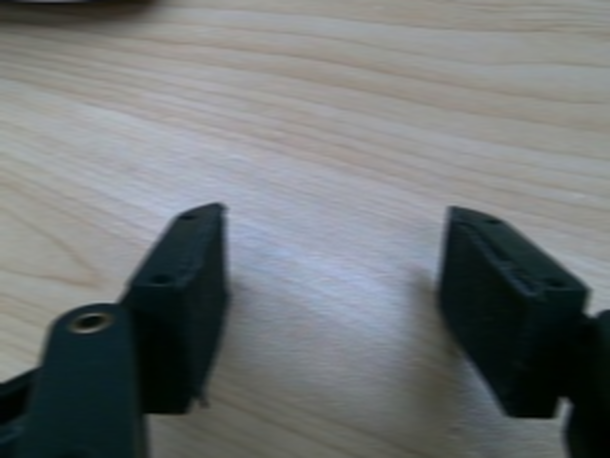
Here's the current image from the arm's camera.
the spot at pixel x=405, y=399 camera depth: 9.8cm
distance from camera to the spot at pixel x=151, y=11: 15.8cm
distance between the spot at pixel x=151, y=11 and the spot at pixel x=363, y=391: 14.1cm
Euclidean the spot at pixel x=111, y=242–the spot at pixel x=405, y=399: 7.9cm
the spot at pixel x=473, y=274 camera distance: 8.1cm
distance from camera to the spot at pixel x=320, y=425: 9.5cm
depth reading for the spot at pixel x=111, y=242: 11.4cm
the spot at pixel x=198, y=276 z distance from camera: 7.3cm
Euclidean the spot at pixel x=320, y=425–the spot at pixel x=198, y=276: 4.4cm
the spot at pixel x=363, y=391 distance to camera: 9.8cm
